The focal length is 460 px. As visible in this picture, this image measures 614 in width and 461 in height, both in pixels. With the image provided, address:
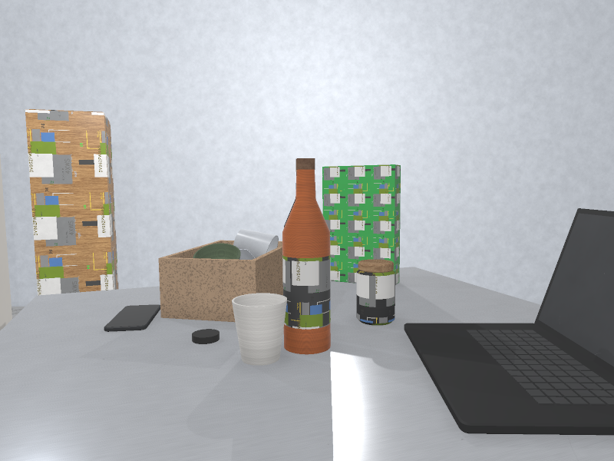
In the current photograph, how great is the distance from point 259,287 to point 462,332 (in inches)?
14.79

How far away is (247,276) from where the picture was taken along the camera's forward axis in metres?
0.86

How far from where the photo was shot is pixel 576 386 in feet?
1.83

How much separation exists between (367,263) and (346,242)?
37.2cm

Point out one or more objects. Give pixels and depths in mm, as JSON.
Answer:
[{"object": "phone", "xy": [133, 318], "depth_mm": 878}, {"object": "cup", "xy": [259, 326], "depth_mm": 650}, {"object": "laptop", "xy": [539, 357], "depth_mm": 649}]

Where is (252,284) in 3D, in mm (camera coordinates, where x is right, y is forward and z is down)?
(-102, 861, 102)

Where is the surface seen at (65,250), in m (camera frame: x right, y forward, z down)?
(-1.349, 2.552, 0.109)

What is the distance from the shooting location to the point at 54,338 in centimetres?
79.1

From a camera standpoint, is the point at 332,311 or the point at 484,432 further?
the point at 332,311

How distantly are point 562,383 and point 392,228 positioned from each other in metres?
0.63

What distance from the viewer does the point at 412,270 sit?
4.578 feet

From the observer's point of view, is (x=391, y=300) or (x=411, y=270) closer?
(x=391, y=300)

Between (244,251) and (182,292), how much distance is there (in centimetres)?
18.9

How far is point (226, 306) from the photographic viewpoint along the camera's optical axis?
87.7 centimetres

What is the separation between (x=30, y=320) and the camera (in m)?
0.90

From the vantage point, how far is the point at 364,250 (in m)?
1.20

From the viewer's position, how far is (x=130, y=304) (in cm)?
101.5

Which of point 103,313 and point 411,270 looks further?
point 411,270
